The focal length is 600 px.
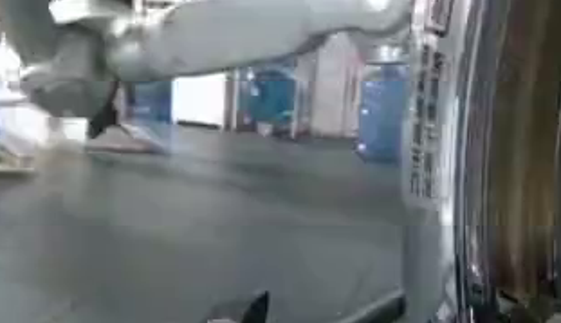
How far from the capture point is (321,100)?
2.690m

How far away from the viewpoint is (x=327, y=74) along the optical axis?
2.672 meters

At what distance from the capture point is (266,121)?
2.595 m

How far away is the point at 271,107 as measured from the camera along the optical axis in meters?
2.581

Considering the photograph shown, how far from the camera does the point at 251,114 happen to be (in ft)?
8.484
